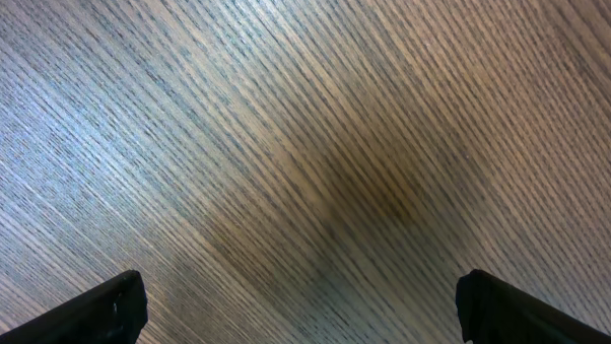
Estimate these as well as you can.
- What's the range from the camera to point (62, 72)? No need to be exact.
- 0.11 meters.
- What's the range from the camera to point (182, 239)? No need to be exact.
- 0.12 meters.
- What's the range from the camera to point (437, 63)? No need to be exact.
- 0.11 meters.
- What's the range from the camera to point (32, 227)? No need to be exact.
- 0.12 meters.
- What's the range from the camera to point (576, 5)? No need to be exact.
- 0.10 meters.
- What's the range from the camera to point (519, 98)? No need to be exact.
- 0.11 meters.
